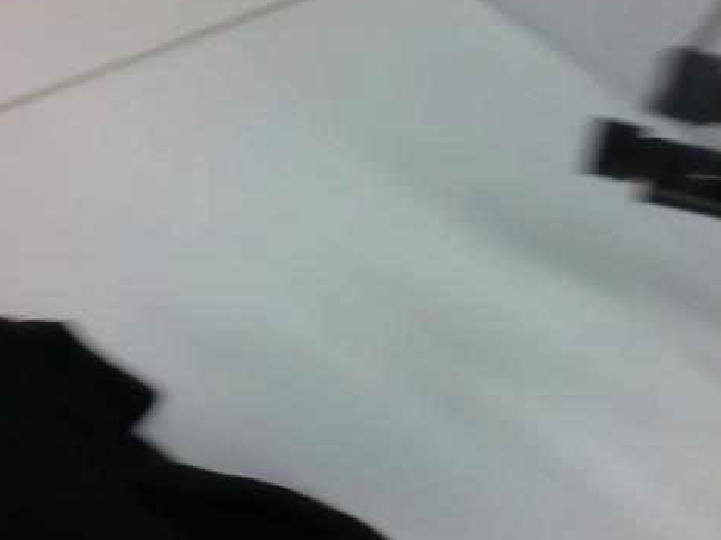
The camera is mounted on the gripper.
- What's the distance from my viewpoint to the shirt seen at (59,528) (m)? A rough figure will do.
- The estimated depth of the shirt seen at (59,528) from the camera is 0.27 m.
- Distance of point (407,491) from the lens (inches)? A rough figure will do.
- Point (407,491) lies at roughly 13 in from the camera.
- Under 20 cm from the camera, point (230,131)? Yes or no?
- no
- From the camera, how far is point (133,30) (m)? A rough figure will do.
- The depth of point (133,30) is 0.47 m.
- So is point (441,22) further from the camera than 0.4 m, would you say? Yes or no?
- yes
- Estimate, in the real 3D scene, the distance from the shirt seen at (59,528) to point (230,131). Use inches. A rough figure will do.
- Between the shirt seen at (59,528) and point (230,131), the distance is 9 in.
